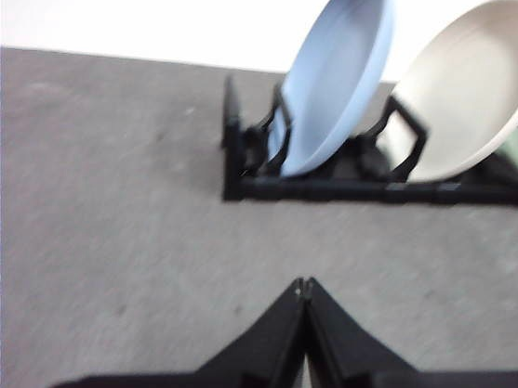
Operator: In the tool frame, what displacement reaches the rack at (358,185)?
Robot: Right: 5.2 cm, down: 5.2 cm and forward: 27.8 cm
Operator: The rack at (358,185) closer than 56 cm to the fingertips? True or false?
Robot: True
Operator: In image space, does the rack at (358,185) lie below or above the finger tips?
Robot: Above
